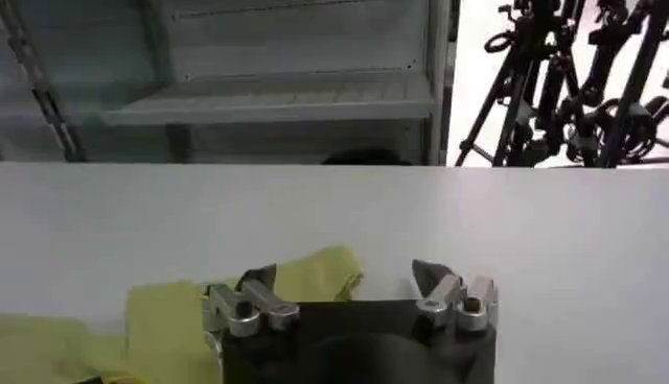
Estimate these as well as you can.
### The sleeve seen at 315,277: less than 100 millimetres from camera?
No

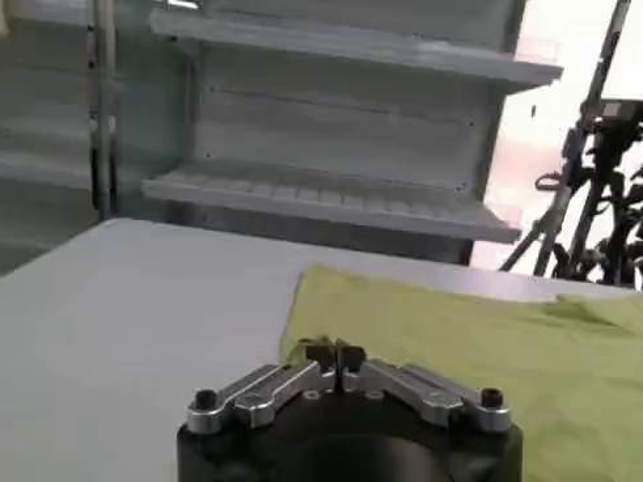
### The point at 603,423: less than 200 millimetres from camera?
No

